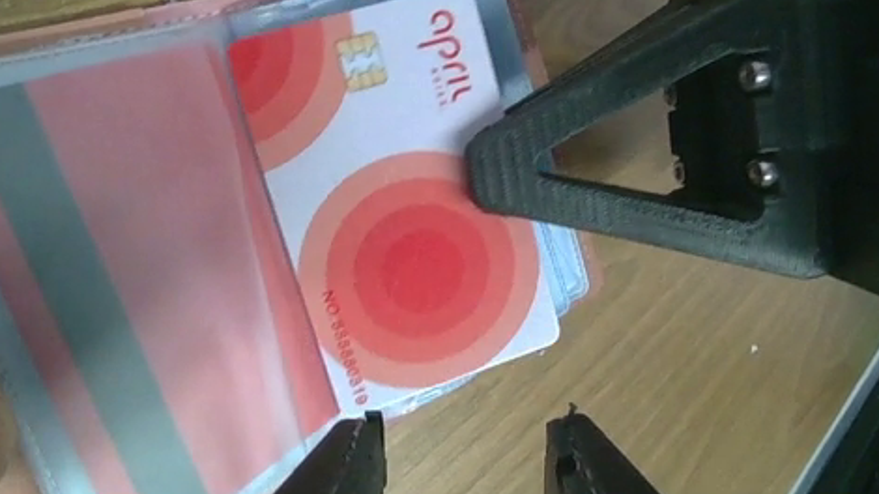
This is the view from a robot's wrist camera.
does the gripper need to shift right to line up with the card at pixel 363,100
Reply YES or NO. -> NO
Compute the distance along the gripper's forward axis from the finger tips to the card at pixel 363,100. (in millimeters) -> Approximately 78 mm
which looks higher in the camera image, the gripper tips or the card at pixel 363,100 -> The card at pixel 363,100
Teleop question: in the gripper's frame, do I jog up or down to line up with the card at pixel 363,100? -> Up
